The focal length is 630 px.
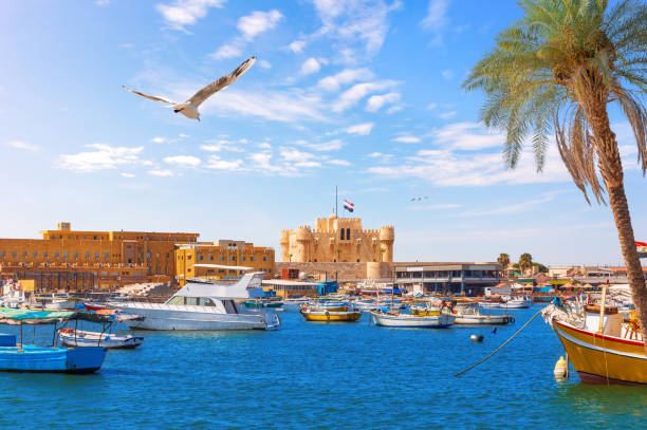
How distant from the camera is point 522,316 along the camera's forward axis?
3140 inches

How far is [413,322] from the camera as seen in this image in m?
53.8

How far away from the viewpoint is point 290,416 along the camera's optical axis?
19812 mm

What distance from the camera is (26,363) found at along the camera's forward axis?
25.1m

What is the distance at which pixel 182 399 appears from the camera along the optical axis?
22078 millimetres

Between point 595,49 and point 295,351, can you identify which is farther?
point 295,351

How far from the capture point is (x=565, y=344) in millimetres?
23750

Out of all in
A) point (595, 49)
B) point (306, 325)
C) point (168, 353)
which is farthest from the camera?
point (306, 325)

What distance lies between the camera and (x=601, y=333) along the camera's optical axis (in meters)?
21.6

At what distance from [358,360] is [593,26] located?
69.9 ft

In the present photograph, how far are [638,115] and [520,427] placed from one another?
9429 millimetres

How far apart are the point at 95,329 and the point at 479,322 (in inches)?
1371

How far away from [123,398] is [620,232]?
657 inches

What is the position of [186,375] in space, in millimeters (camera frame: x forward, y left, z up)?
(27266, 5893, -6917)

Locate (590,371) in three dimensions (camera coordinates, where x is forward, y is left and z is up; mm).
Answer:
(22906, -9653, -5658)

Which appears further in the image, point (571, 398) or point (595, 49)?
point (571, 398)

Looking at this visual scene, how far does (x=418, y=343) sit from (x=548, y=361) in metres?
10.9

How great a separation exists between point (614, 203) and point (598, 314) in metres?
8.70

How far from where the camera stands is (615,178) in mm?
17406

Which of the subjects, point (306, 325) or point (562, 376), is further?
point (306, 325)

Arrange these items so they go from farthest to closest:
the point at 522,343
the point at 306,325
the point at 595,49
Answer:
1. the point at 306,325
2. the point at 522,343
3. the point at 595,49

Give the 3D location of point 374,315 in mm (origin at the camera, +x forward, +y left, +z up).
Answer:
(56750, -4594, -8998)

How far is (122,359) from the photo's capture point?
31.1m
